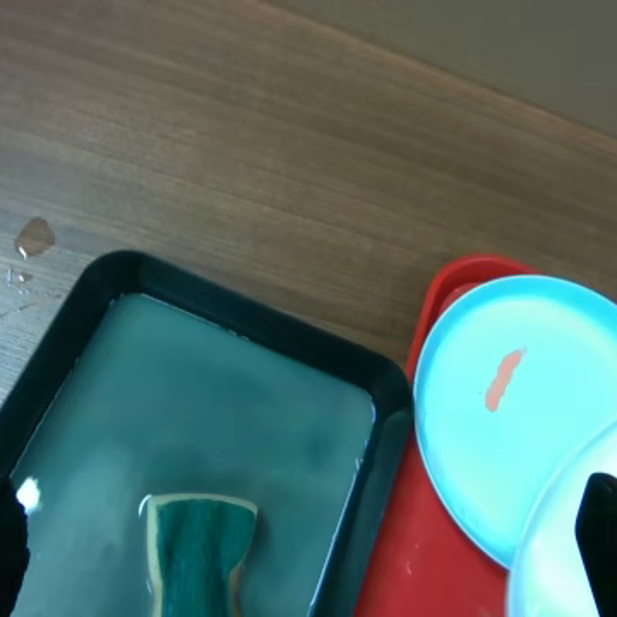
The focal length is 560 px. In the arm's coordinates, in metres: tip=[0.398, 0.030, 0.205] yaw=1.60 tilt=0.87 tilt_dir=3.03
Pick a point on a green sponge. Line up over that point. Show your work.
Green sponge: pixel (201, 523)
Spot straight below the gripper: (230, 529)
Gap right in the picture ≈ -0.015 m
Gap up in the picture ≈ 0.001 m
Picture right, in the arm's axes = (cos(yaw), sin(yaw)) = (cos(1.60), sin(1.60)) = (-0.029, 1.000)
Picture up, in the arm's axes = (-sin(yaw), cos(yaw)) = (-1.000, -0.029)
Move = gap right × picture right + gap up × picture up = -0.015 × (-0.029, 1.000) + 0.001 × (-1.000, -0.029) = (-0.001, -0.015) m
Goal = tip + move = (0.398, 0.030) + (-0.001, -0.015) = (0.397, 0.015) m
Distance to move = √((-0.001)² + (-0.015)²) = 0.015 m
Lined up before moving (within 0.02 m)? 0.015 < 0.02, so yes
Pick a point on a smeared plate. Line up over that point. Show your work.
Smeared plate: pixel (544, 362)
Spot straight below the gripper: (230, 529)
Gap right in the picture ≈ 0.195 m
Gap up in the picture ≈ 0.102 m
Picture right, in the arm's axes = (cos(yaw), sin(yaw)) = (cos(1.60), sin(1.60)) = (-0.029, 1.000)
Picture up, in the arm's axes = (-sin(yaw), cos(yaw)) = (-1.000, -0.029)
Move = gap right × picture right + gap up × picture up = 0.195 × (-0.029, 1.000) + 0.102 × (-1.000, -0.029) = (-0.108, 0.192) m
Goal = tip + move = (0.398, 0.030) + (-0.108, 0.192) = (0.290, 0.222) m
Distance to move = √((-0.108)² + 0.192²) = 0.220 m
Lined up before moving (within 0.02 m)? 0.220 ≥ 0.02, so no
